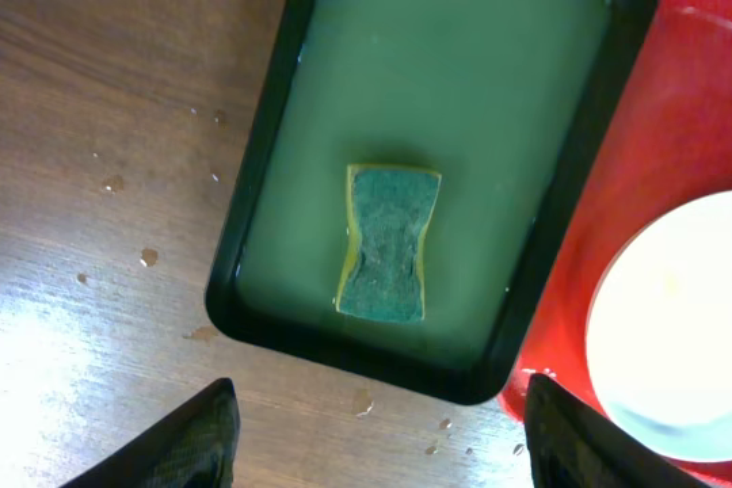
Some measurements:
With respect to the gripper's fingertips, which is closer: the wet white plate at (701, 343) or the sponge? the sponge
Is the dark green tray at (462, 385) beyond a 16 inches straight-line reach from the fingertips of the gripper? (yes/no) no
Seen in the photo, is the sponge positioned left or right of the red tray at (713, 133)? left
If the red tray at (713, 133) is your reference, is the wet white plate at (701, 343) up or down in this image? down
